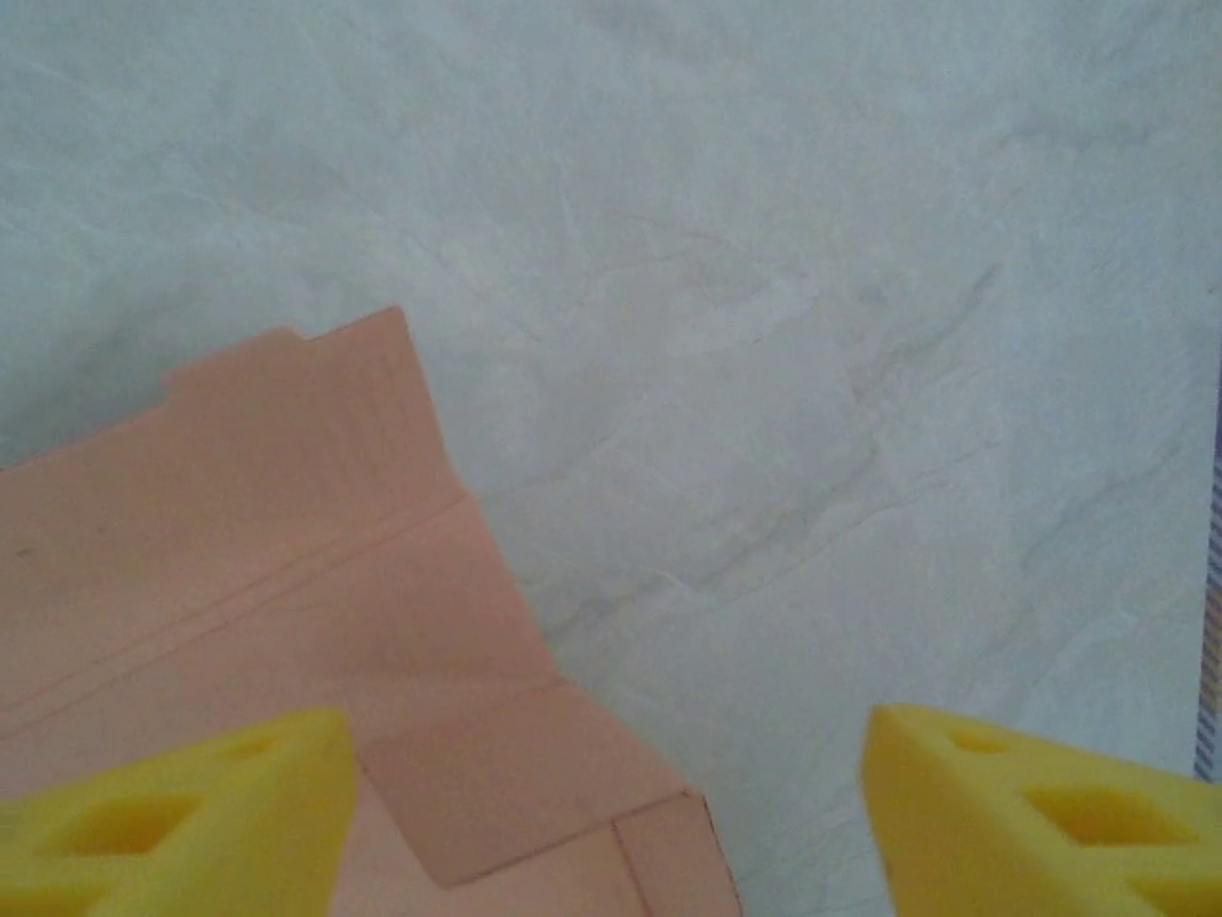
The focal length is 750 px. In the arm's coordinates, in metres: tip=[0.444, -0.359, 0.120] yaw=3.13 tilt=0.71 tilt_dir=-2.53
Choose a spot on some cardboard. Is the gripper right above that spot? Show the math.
Cardboard: pixel (264, 549)
Going straight down, the gripper lands at: (368, 597)
Error right in the picture ~ -0.022 m
Error up in the picture ~ 0.014 m
Picture right, in the arm's axes = (cos(yaw), sin(yaw)) = (cos(3.13), sin(3.13)) = (-1.000, 0.012)
Picture up, in the arm's axes = (-sin(yaw), cos(yaw)) = (-0.012, -1.000)
Move = error right * picture right + error up * picture up = -0.022 * (-1.000, 0.012) + 0.014 * (-0.012, -1.000) = (0.022, -0.014) m
Target = tip + move = (0.444, -0.359) + (0.022, -0.014) = (0.466, -0.373) m
Distance to move = sqrt(0.022**2 + (-0.014)**2) = 0.026 m
Lined up (within 0.02 m)? 0.026 >= 0.02, so no
